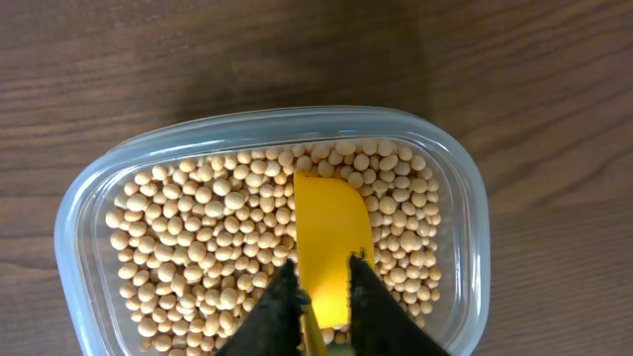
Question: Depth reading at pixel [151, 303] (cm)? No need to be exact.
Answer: 14 centimeters.

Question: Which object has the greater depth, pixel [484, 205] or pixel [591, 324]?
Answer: Pixel [591, 324].

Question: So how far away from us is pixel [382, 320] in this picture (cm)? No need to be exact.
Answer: 6 centimeters.

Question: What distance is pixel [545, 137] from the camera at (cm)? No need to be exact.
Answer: 19 centimeters.

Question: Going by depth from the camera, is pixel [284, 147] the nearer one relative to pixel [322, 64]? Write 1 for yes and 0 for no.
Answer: 1

